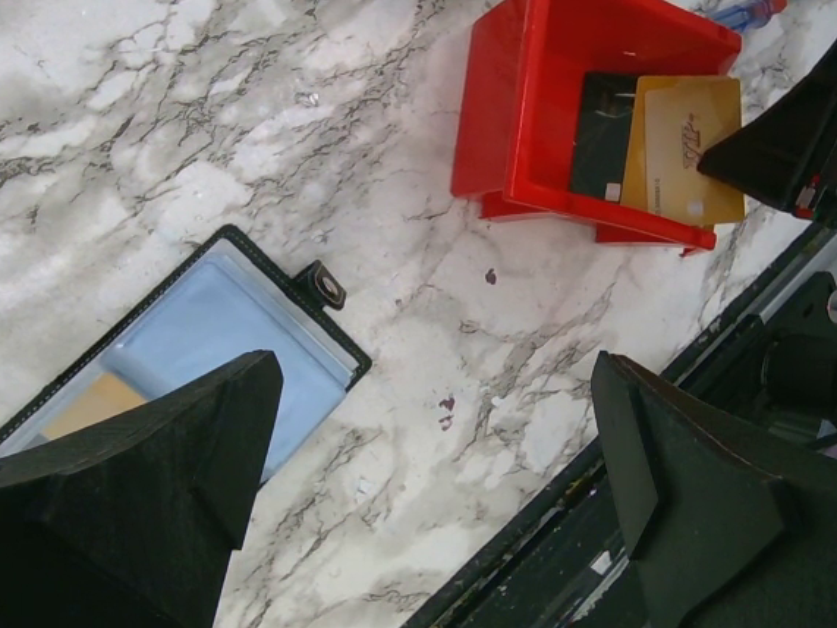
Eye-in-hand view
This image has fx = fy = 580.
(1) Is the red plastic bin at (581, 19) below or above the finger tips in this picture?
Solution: Above
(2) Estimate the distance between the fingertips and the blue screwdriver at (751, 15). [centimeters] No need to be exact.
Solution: 41 centimeters
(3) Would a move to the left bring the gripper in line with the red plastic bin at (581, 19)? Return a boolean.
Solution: False
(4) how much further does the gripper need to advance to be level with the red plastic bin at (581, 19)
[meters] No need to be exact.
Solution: 0.23 meters
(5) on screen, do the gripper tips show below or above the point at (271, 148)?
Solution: Below
